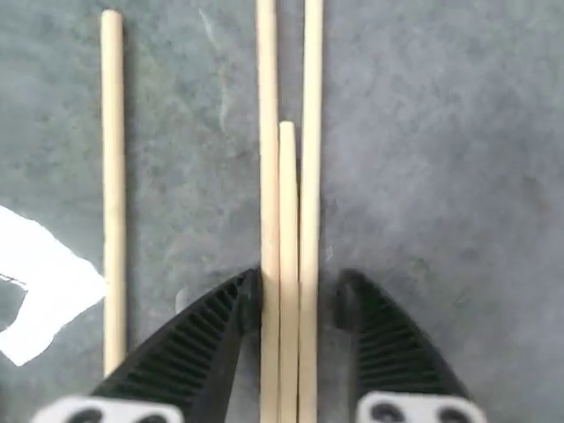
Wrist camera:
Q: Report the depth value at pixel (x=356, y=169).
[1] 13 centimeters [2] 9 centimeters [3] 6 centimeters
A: [1] 13 centimeters
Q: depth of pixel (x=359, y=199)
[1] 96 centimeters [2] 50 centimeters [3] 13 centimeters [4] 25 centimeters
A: [3] 13 centimeters
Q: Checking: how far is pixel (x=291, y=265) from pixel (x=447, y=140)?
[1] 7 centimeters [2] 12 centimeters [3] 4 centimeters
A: [1] 7 centimeters
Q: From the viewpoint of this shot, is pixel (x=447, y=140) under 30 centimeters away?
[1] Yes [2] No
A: [1] Yes
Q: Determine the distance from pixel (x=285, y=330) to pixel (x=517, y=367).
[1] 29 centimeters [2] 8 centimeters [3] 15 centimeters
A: [2] 8 centimeters
